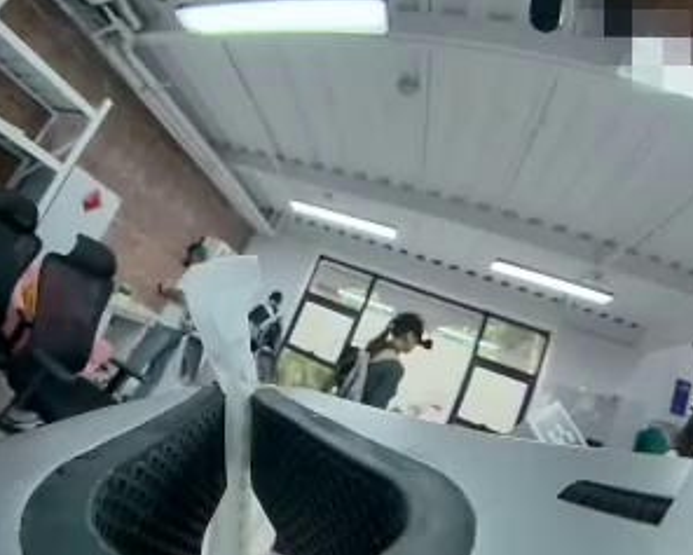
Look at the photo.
**Length of the straight line joining point (141, 211) and point (232, 237), in centimeters?**
about 200cm

**Which sits further from the lens, point (352, 291) or point (62, 144)?**
point (352, 291)

**If you stretched a string from point (62, 144) straight to point (352, 291), how long would it be, in centimeters?**
about 435cm

**What's the range from the camera to point (539, 200), in centimeters?**
about 290cm

**Distance of point (101, 343) from the lens, in centimeters?**
about 183cm

**From the camera's point of view, is point (141, 211) or point (232, 237) farther away?**
point (232, 237)

**Checking: how far is point (539, 200) from point (101, 343), in centimeters?**
about 339cm

**From where this photo was taken, how far away is point (434, 406), in centimeters?**
about 506cm

